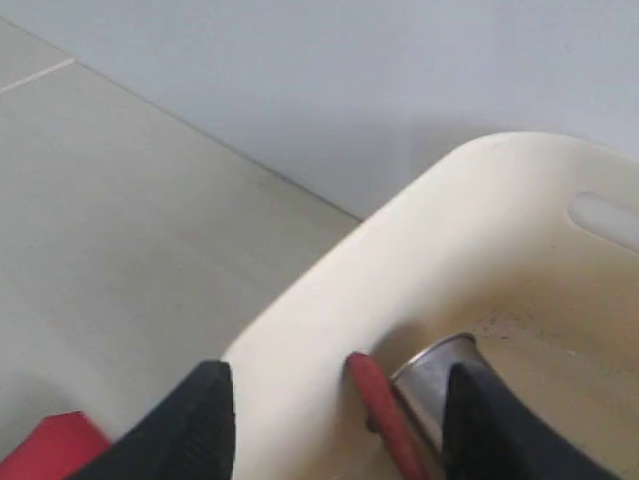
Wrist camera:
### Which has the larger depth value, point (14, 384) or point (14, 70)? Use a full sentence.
Ranking point (14, 384) and point (14, 70) by depth, the farther comes out as point (14, 70).

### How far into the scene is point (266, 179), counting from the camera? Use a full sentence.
From where the picture was taken, point (266, 179) is about 53.4 cm away.

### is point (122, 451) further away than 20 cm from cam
No.

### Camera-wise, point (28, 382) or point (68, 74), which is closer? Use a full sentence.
The nearer to the camera, of point (28, 382) and point (68, 74), is point (28, 382).

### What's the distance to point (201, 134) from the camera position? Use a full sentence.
By my estimate, point (201, 134) is 59.2 cm from the camera.

